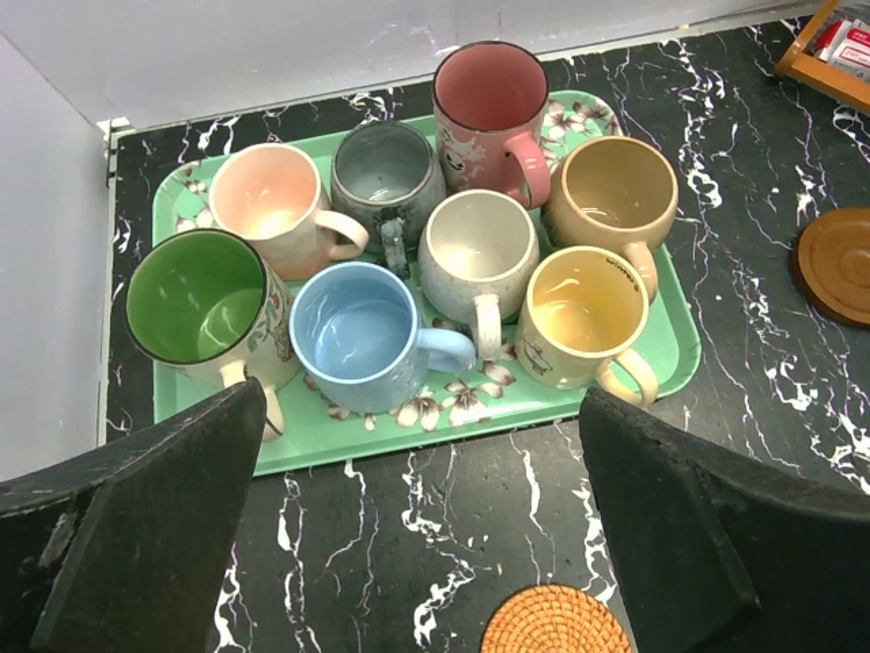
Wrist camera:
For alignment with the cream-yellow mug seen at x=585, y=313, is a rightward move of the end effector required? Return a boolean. True
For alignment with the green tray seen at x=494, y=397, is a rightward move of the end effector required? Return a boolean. True
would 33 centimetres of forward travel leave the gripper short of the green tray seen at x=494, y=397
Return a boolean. False
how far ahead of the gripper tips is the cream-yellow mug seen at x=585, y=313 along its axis 0.206 metres ahead.
